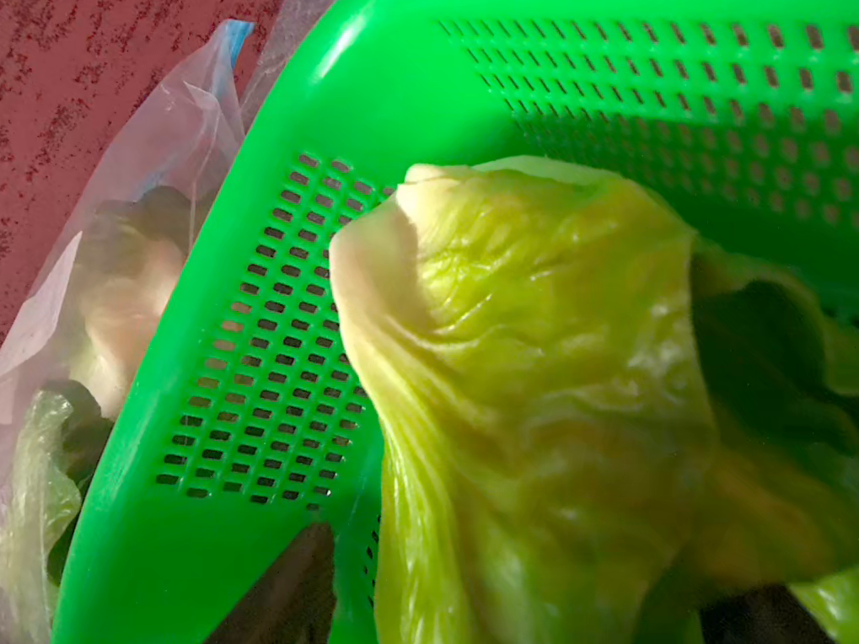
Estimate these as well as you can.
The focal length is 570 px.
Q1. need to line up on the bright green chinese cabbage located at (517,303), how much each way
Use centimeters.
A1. Right by 0.2 cm / up by 2.8 cm.

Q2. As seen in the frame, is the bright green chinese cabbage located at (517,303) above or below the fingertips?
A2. Above.

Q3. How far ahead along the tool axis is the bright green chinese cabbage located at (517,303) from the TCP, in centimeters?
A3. 3.0 cm.

